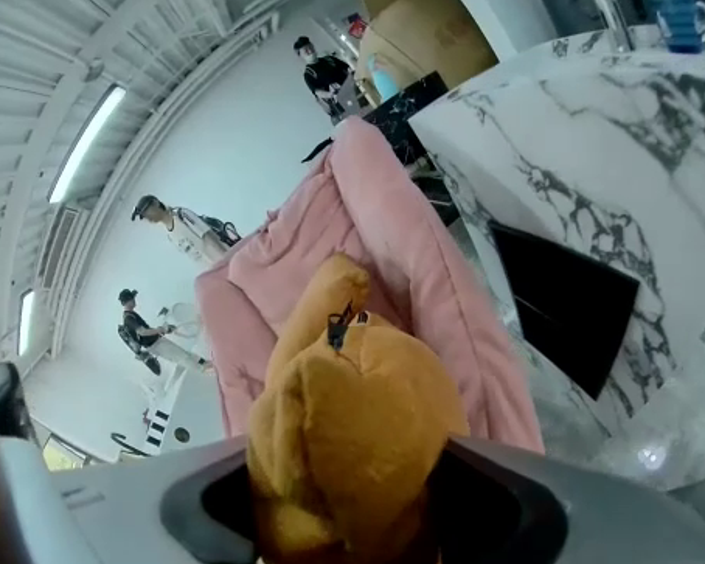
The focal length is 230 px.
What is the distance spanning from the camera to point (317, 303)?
1.263ft

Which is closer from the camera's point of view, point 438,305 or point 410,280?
point 438,305

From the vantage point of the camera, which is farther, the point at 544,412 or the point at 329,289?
the point at 544,412

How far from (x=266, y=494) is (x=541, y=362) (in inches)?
33.69

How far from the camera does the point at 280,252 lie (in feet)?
1.720

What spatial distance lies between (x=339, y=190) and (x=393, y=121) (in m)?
0.486

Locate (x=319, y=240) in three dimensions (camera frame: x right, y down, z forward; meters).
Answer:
(-0.071, -0.091, 0.503)

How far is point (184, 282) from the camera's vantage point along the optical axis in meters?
2.970

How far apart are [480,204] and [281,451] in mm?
454

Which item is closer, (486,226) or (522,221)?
(522,221)

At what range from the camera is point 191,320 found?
2.982m

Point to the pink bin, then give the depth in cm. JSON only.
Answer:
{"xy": [404, 240], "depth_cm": 33.8}

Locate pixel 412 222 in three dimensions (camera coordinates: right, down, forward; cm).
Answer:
(8.5, -8.6, 33.0)

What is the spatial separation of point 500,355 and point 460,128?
305 millimetres

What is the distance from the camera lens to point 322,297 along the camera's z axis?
0.380 metres

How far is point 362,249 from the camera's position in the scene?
0.488 metres

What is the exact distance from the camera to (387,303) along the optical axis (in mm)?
468

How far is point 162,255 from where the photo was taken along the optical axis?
9.085 feet
